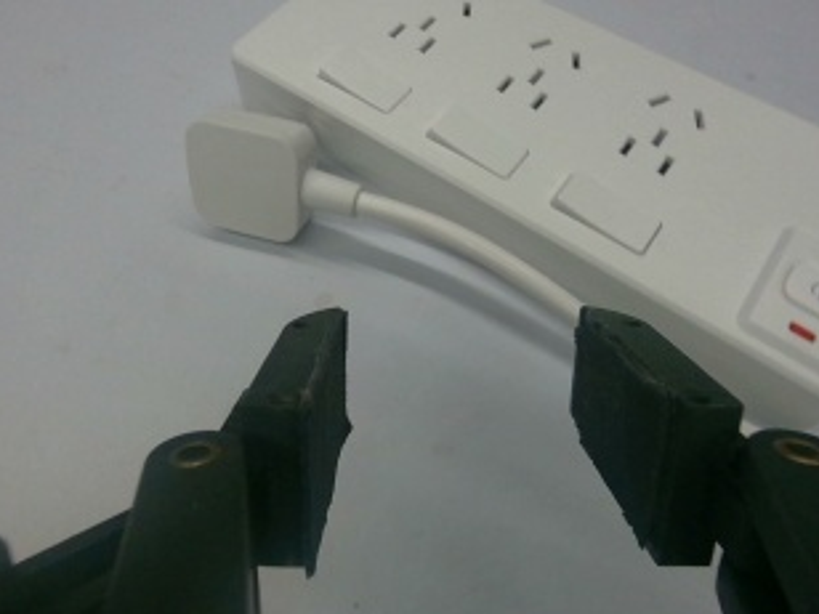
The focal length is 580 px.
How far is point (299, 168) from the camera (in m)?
0.167
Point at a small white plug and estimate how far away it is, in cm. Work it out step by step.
Position in the image: (251, 150)
Edges: (241, 231), (254, 115)
Size in the image = √((254 - 241)² + (231 - 115)²) = 117 px
Real size ≈ 3.6 cm
Distance = focal length × real size / size in the image = 580 × 3.6 / 117 = 17.8 cm
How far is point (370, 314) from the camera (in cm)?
17.8
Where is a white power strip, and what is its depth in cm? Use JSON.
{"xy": [716, 219], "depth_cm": 16.3}
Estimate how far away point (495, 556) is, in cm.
14.7
